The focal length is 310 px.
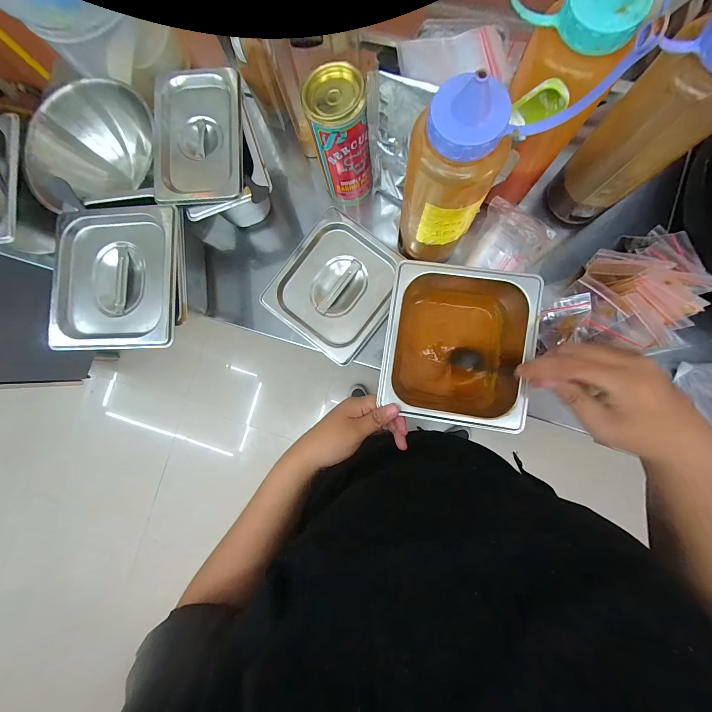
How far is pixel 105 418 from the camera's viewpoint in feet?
4.311

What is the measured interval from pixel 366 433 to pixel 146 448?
62.14 inches

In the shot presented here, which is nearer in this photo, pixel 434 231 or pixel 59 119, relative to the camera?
pixel 434 231

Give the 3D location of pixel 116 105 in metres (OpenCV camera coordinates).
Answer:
(-0.326, -0.341, 0.416)

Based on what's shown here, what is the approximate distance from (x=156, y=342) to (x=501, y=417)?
40.2 centimetres

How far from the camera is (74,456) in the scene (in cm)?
116.6

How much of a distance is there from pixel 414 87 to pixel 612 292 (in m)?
0.306

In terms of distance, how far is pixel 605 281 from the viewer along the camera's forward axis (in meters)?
0.361

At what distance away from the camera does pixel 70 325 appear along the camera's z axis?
1.224 feet

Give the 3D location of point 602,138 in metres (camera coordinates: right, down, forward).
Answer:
(0.263, -0.231, 0.326)

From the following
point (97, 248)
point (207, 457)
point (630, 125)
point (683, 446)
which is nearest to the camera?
point (683, 446)

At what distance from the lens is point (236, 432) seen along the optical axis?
1.836m

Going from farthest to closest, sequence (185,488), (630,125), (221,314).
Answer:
(185,488) > (221,314) > (630,125)

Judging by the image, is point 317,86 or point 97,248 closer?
point 317,86

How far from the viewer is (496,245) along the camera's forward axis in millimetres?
413

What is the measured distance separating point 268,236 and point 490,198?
0.341m

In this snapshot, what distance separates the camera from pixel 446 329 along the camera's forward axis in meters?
0.425

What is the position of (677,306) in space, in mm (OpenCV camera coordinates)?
(341, -53, 325)

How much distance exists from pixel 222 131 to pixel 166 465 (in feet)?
5.267

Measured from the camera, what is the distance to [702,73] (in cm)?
23.7

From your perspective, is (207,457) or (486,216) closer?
(486,216)

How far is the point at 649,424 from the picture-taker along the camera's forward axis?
0.692 feet

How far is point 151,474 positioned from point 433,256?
163.8 centimetres
